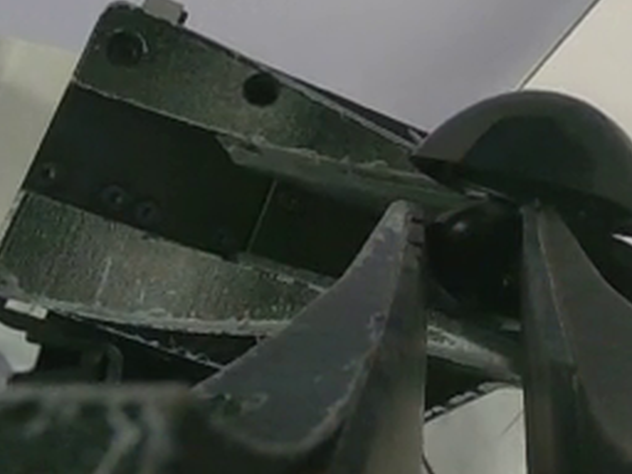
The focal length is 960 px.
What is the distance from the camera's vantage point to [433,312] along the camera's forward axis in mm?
165

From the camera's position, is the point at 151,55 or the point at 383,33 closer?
the point at 151,55

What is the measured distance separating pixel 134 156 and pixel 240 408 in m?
0.157

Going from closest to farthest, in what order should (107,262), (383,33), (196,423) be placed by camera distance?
1. (196,423)
2. (107,262)
3. (383,33)

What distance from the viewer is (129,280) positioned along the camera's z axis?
0.687ft

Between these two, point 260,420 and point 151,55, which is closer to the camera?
point 260,420

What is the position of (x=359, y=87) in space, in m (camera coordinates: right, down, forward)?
(0.034, -0.117, 0.754)

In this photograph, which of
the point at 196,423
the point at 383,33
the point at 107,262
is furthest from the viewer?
the point at 383,33

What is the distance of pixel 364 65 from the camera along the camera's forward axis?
2.437ft

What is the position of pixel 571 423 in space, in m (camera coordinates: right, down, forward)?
(0.019, 0.014, 0.073)

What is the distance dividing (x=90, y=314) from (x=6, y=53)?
69mm

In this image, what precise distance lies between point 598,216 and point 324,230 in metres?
0.100

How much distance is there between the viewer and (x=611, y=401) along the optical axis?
76mm

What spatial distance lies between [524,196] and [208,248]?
0.329 ft

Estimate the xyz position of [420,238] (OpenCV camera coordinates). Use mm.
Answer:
(14, 0, 131)

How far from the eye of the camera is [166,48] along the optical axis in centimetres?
21.7

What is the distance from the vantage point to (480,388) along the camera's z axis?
20.0 centimetres

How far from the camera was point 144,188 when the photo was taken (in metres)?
0.228

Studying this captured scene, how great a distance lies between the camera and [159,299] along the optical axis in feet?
0.678

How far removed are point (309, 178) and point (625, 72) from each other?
46.5cm

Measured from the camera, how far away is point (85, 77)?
21.8 cm

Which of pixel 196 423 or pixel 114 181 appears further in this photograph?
pixel 114 181
